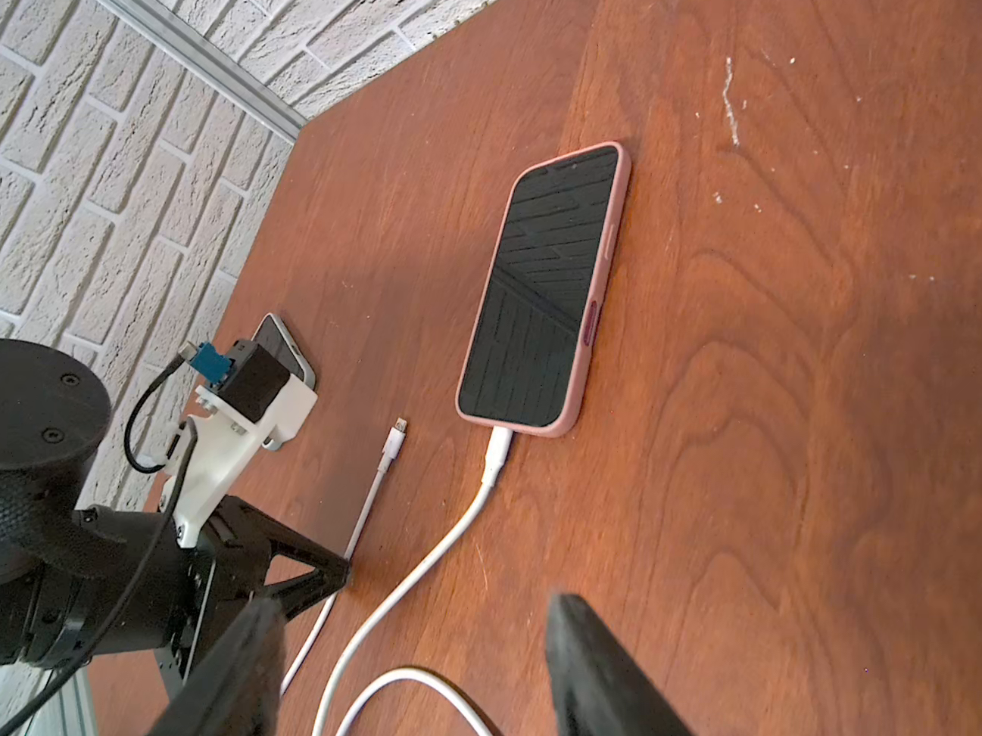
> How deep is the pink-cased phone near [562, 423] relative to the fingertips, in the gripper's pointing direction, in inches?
5.1 inches
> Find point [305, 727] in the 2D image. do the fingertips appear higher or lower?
higher
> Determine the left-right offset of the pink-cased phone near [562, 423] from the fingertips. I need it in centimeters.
6.4 centimeters to the right
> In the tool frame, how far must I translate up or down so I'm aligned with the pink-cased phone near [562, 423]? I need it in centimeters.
4.9 centimeters down
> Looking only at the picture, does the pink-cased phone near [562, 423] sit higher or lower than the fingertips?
higher
